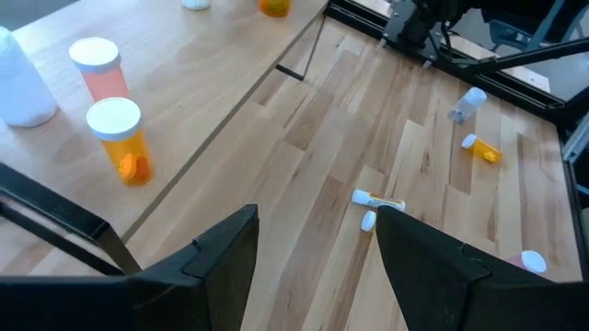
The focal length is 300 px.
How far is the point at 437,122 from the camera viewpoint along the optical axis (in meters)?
0.550

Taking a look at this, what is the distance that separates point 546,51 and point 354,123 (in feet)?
1.300

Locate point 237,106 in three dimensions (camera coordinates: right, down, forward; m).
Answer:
(-0.053, -0.056, 0.271)

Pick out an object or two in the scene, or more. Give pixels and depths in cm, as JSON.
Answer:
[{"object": "pinkish bottle", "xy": [98, 67], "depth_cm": 17.9}, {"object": "orange bottle", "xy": [121, 138], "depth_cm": 16.0}]

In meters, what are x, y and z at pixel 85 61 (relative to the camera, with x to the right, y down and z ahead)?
(-0.127, -0.064, 0.177)

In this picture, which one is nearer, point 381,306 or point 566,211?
point 381,306

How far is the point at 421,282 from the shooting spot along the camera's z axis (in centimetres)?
7.6

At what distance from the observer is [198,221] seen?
0.352m

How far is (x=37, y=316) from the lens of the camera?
1.36 inches

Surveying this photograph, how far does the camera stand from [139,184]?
0.204 metres

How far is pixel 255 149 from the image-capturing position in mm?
425

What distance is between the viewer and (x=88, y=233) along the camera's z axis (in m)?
0.152

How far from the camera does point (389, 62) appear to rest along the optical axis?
2.032 feet

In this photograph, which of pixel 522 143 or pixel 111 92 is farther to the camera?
pixel 522 143

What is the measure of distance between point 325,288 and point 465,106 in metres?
0.425

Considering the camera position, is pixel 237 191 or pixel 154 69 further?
pixel 237 191

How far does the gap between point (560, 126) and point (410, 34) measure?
1.239 ft

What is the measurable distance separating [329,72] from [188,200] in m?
0.350
